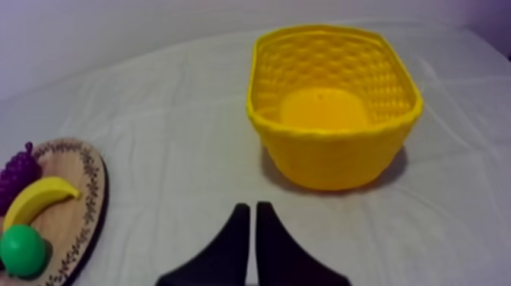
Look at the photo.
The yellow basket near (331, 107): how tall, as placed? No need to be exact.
10 cm

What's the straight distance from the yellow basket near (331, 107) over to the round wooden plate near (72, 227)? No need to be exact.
39 cm

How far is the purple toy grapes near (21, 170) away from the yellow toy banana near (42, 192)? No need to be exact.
7 cm

